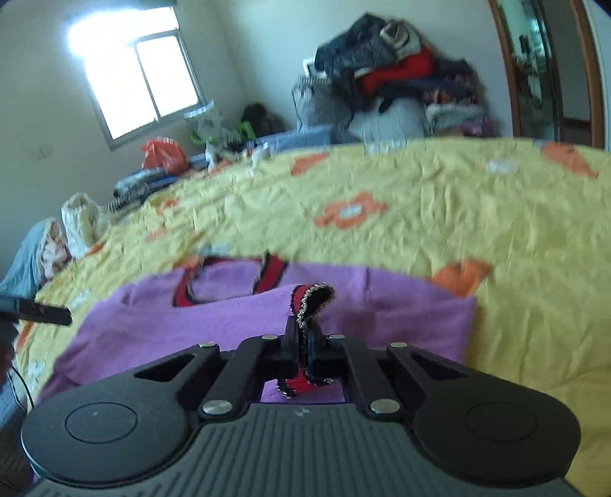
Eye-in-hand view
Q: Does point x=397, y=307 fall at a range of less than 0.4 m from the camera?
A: yes
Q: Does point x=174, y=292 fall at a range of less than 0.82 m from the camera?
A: yes
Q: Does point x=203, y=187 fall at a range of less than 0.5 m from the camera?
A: no
